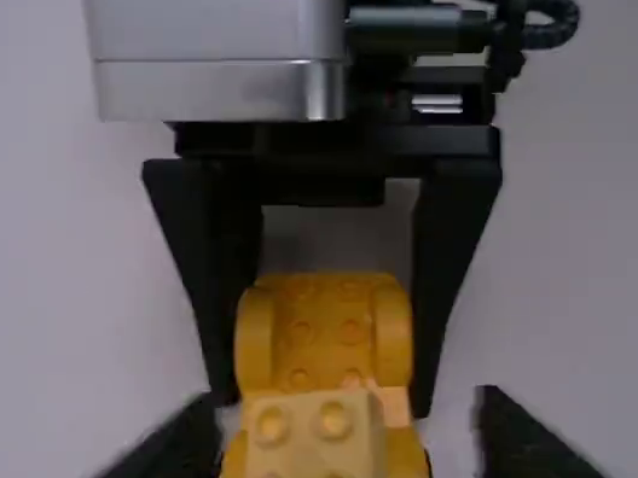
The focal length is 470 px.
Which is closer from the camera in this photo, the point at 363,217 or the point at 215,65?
the point at 215,65

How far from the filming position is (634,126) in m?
0.233

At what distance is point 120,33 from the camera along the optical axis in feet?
0.255

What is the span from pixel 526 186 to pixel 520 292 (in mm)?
57

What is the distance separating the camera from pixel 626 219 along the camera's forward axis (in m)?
0.202

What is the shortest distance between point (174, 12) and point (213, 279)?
0.269ft

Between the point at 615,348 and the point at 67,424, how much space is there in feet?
0.652

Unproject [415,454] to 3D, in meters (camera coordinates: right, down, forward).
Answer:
(0.026, 0.058, 0.124)

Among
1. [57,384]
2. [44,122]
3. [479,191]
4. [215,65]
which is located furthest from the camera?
[44,122]

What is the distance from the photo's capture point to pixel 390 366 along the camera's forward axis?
5.63 inches

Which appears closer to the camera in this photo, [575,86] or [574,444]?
[574,444]

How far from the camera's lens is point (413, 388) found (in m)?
0.146

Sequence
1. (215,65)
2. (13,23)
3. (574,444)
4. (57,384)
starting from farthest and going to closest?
(13,23) → (57,384) → (574,444) → (215,65)

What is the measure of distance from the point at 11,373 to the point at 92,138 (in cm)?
11.8

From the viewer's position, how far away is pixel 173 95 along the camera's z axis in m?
0.080

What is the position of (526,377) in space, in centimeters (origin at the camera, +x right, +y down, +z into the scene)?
(7.5, 5.0, 16.5)

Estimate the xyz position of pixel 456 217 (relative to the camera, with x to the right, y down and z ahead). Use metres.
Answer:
(0.037, -0.006, 0.127)

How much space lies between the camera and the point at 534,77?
10.06 inches

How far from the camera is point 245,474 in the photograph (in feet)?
0.365

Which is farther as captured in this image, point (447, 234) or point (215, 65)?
point (447, 234)

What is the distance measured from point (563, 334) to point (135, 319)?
0.164 meters

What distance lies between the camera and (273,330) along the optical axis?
0.483 feet

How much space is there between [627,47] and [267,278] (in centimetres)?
26.0
